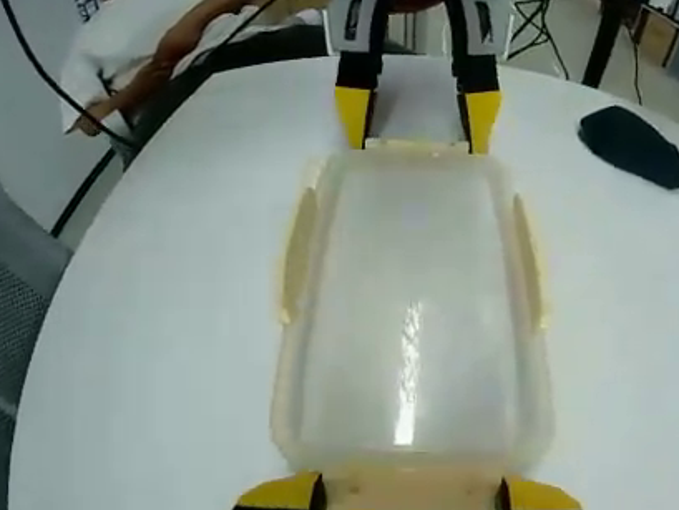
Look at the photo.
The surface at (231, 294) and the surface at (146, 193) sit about 13.9cm from each other.
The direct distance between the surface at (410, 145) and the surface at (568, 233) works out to 10.7cm.
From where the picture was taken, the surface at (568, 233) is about 16.8cm away.
